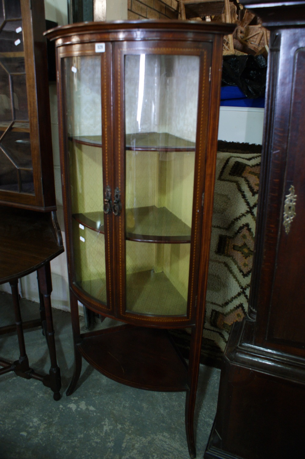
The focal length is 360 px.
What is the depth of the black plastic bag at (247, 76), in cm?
217.4
